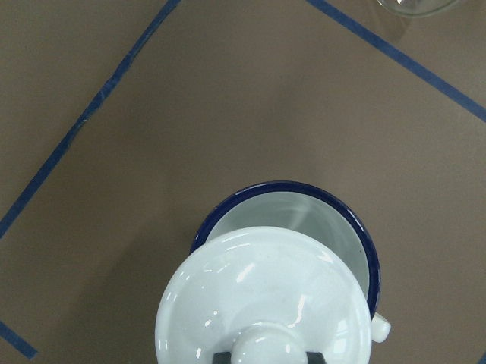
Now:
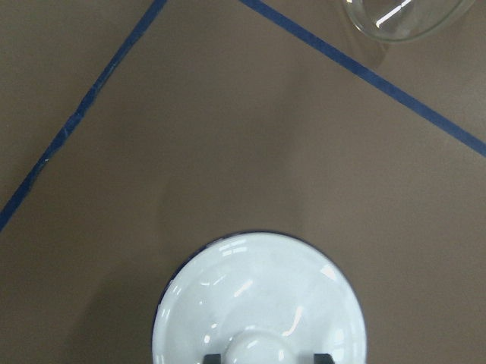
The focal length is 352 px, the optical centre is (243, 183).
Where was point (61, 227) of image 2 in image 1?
[97, 182]
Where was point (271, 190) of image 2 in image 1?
[292, 155]
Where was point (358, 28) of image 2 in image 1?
[380, 3]
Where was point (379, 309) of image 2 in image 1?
[389, 268]
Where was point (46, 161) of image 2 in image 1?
[84, 121]
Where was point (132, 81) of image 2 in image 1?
[165, 49]
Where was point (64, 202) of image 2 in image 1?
[99, 160]
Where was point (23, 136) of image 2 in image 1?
[64, 98]
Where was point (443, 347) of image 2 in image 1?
[448, 306]
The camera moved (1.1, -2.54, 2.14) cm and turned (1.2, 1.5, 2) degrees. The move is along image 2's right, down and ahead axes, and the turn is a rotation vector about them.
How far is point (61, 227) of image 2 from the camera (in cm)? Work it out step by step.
Same point in image 1: (97, 182)
Lens distortion: small
Corrected for the turn = (97, 182) rotated by (-1.2, -1.5, -2) degrees = (86, 195)
Disparity in y = 195 − 227 = -32 px
Pixels from centre = 195 − 183 = 12 px
Depth = (focal length × move down − pixels from centre × move ahead) / disparity = (352 × (-2.54) − 12 × 2.14) / (-32) = (-894.08 − 25.68) / (-32) = -919.76 / (-32) = 28.7 cm
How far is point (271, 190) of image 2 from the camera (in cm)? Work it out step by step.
Same point in image 1: (292, 155)
Lens distortion: small
Corrected for the turn = (292, 155) rotated by (-1.2, -1.5, -2) degrees = (282, 161)
Disparity in y = 161 − 190 = -29 px
Pixels from centre = 161 − 183 = -22 px
Depth = (focal length × move down − pixels from centre × move ahead) / disparity = (352 × (-2.54) − (-22) × 2.14) / (-29) = (-894.08 − (-47.08)) / (-29) = -847 / (-29) = 29.2 cm
